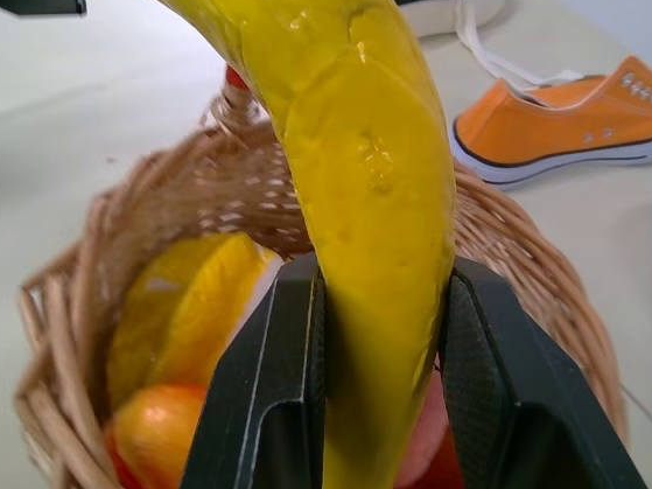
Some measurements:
**Question:** Check whether the distance from the camera to the spot at pixel (504, 133) is below 0.2 m.
**Answer:** no

**Question:** Check whether the distance from the camera to the spot at pixel (547, 163) is below 0.1 m.
**Answer:** no

**Question:** Check whether the distance from the camera to the spot at pixel (324, 172) is below 0.1 m.
**Answer:** yes

**Question:** Check whether the distance from the camera to the spot at pixel (221, 34) is below 0.1 m.
**Answer:** yes

**Question:** Check whether the distance from the camera to the spot at pixel (71, 301) is below 0.06 m.
**Answer:** no

**Question:** Check whether the distance from the camera to the spot at pixel (321, 312) is below 0.18 m.
**Answer:** yes

**Question:** Please verify whether the lens is less than 0.051 m from the spot at pixel (414, 235).
**Answer:** no

**Question:** Can you estimate how far the spot at pixel (504, 133) is from the spot at pixel (71, 301)?
**Answer:** approx. 0.301 m

